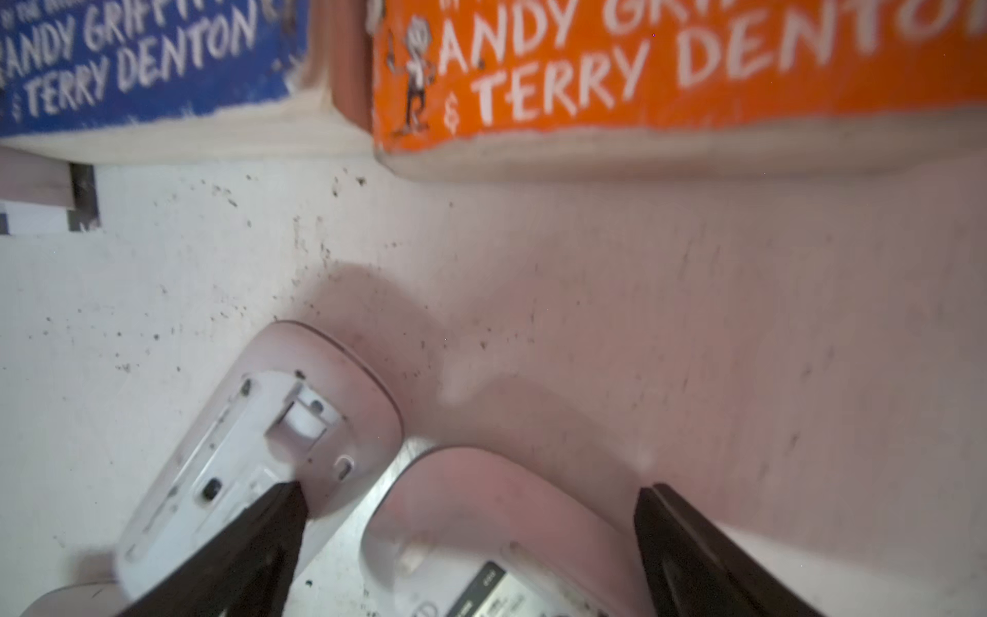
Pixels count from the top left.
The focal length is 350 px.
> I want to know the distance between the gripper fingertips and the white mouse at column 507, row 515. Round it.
1 cm.
